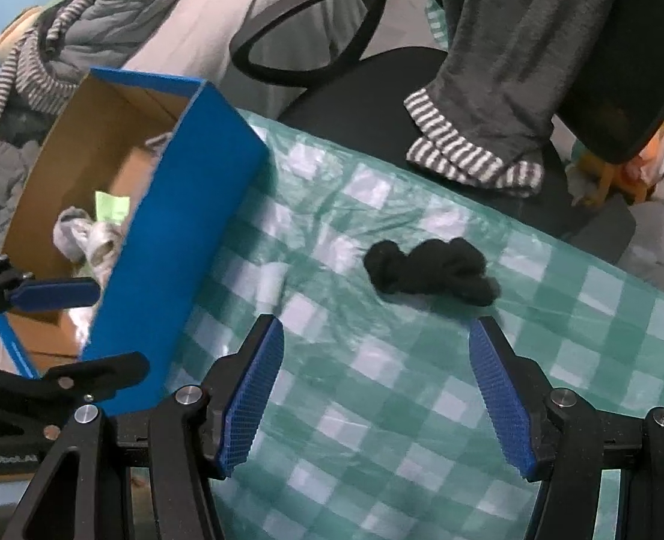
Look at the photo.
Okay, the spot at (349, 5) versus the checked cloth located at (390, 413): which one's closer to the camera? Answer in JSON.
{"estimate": "checked cloth located at (390, 413)"}
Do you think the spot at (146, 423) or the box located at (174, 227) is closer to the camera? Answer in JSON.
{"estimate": "spot at (146, 423)"}
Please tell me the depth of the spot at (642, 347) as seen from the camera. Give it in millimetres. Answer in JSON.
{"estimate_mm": 209}
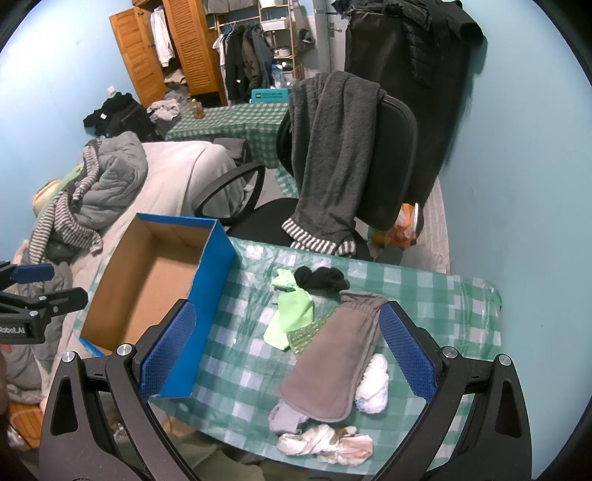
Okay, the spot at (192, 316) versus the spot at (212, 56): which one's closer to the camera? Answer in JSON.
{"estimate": "spot at (192, 316)"}
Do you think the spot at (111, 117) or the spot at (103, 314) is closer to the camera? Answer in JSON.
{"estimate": "spot at (103, 314)"}
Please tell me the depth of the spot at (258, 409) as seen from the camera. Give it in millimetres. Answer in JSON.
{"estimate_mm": 291}
